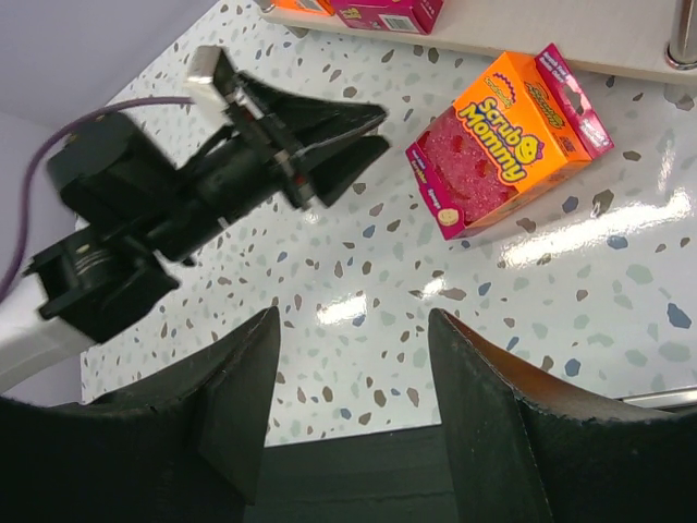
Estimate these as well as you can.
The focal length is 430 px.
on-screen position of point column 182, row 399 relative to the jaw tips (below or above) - Below.
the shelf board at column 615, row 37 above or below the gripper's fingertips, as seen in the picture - Above.
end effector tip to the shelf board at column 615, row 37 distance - 0.325 metres.
